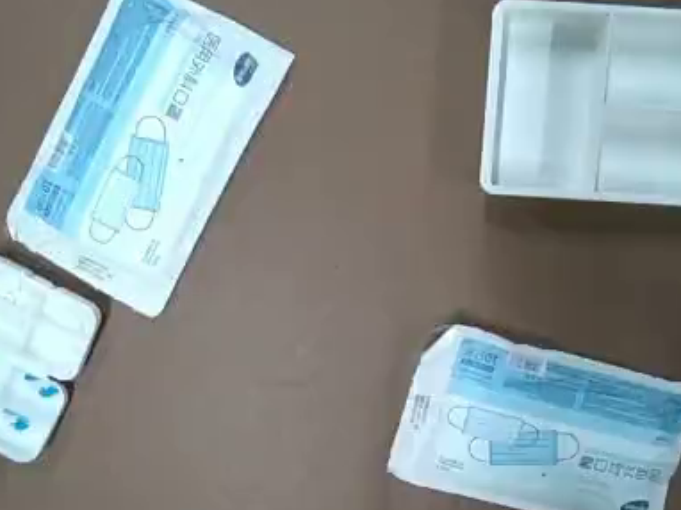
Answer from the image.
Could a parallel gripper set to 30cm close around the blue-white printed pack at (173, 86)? Yes
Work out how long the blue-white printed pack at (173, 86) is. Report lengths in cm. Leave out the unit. 24.0
